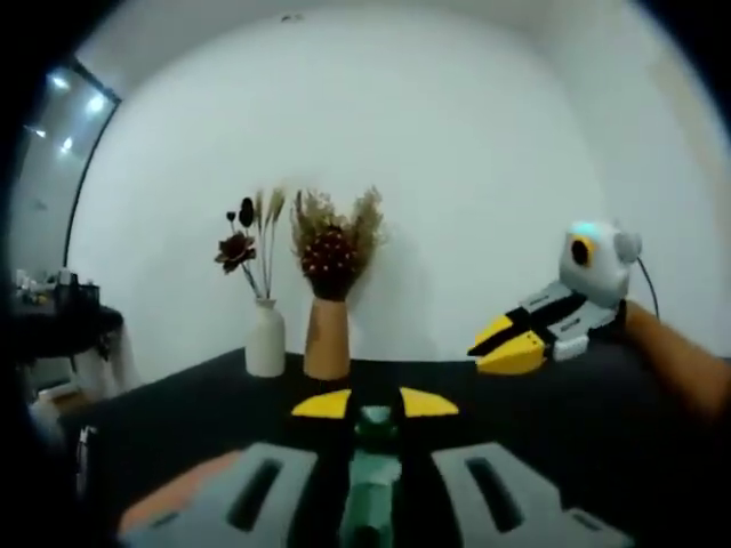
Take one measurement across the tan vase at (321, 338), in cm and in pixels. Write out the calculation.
Actual size: about 7.3 cm
Edge pixels: (306, 337), (348, 341)
Size in pixels = sqrt((348 - 306)^2 + (341 - 337)^2) = 42 px
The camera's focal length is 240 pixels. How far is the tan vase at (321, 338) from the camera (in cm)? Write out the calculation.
Depth = focal length * actual size / size in pixels = 240 * 7.3 / 42 = 41.7 cm
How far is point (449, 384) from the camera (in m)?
0.380
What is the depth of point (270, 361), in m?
0.362
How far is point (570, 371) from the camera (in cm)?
35.4
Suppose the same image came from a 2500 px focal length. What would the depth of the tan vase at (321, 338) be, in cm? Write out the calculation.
Depth = focal length * actual size / size in pixels = 2500 * 7.3 / 42 = 434.5 cm
